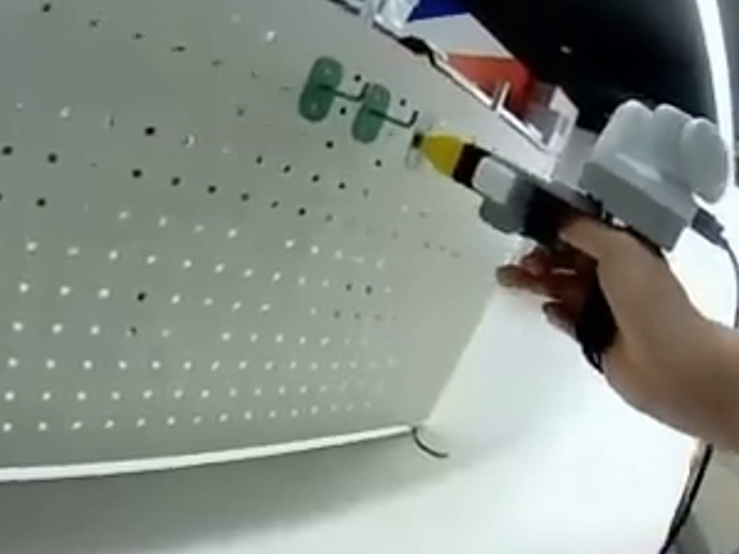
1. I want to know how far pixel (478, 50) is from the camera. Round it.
166 in
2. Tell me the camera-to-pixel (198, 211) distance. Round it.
12 in
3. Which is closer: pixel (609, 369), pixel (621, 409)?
pixel (609, 369)
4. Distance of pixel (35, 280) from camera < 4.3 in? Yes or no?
no
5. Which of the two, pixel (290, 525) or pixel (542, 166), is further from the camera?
pixel (542, 166)
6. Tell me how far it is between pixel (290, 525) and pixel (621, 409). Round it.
44 in
